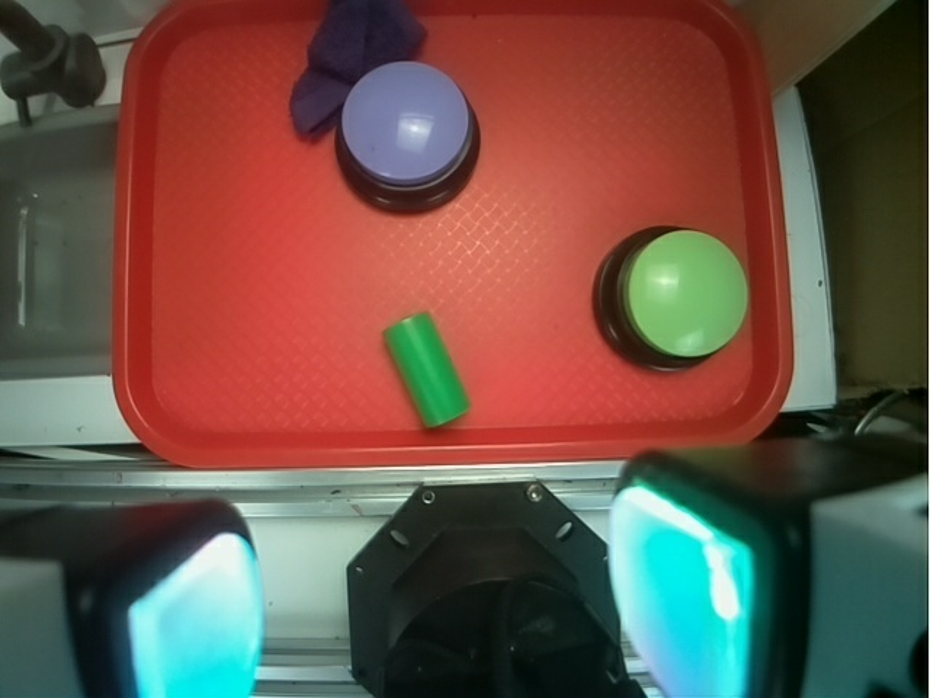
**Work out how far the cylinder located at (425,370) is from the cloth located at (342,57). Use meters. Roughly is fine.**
They're about 0.19m apart.

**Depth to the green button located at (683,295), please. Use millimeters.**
265mm, roughly.

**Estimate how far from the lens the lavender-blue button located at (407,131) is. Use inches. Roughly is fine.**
It's about 10in away.

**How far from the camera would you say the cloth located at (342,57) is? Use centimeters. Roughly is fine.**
About 28cm.

